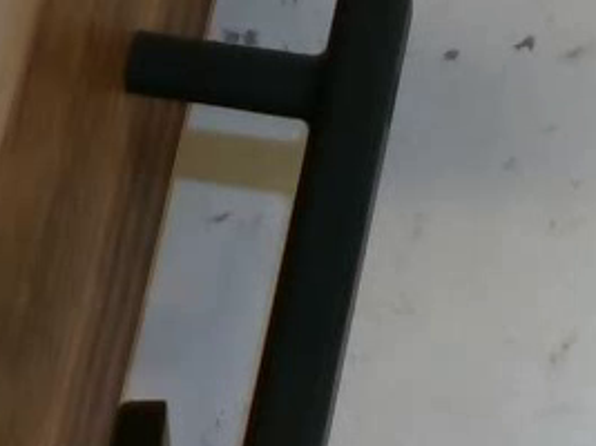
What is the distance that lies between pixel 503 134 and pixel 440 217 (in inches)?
1.02

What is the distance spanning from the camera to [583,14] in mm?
342

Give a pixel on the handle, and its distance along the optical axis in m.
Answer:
[318, 268], 0.264 m

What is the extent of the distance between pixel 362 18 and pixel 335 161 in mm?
31

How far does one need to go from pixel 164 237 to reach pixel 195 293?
17 millimetres

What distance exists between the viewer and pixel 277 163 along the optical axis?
346 millimetres

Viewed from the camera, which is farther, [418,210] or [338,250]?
[418,210]

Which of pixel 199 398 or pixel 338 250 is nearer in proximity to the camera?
pixel 338 250

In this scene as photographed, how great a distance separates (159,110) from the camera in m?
0.316

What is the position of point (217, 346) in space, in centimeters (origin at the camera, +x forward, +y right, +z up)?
(33.6, -2.0, -3.1)

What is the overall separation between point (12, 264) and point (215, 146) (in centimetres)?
11.8

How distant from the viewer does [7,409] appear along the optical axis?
0.248 m

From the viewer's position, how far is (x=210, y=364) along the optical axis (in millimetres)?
335

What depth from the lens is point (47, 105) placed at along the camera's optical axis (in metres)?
0.242

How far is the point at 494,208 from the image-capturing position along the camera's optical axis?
1.093 ft

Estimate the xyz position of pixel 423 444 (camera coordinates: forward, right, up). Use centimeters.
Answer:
(32.2, 2.9, -5.2)

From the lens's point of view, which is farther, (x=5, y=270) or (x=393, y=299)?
(x=393, y=299)

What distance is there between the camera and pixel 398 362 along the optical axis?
12.89 inches
